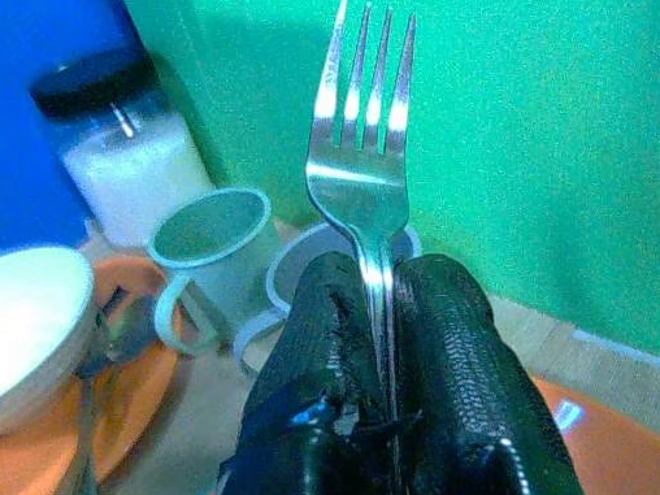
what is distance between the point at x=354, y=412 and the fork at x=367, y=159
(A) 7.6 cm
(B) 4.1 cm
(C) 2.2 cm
A

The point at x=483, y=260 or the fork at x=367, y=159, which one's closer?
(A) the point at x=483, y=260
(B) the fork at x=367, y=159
B

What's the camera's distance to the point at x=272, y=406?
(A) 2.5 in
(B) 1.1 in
A

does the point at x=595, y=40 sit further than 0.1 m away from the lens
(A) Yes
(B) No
A

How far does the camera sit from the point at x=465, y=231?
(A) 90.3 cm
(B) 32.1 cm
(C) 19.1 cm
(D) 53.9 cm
B

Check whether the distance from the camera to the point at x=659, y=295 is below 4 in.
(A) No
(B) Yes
A

